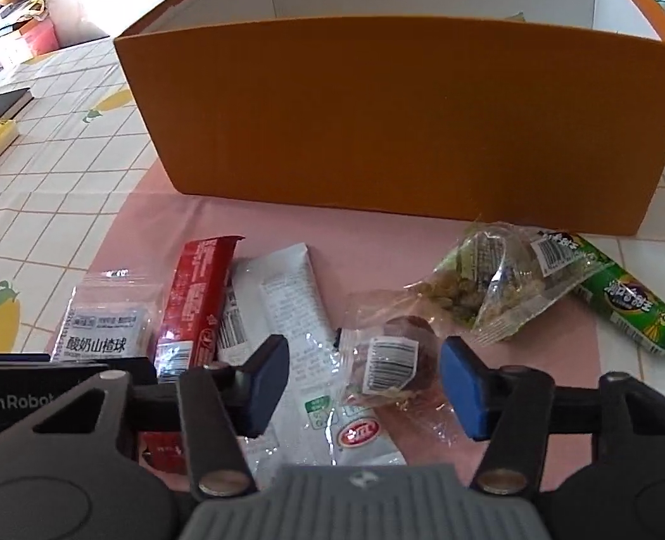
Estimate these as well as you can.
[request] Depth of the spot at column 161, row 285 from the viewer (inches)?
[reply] 10.1 in
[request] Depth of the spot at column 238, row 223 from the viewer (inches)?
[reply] 11.1 in
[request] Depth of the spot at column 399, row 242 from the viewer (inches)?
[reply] 10.0 in
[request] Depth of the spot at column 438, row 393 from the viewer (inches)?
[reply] 7.7 in
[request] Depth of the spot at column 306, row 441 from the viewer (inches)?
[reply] 7.3 in
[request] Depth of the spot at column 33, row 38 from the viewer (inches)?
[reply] 65.2 in
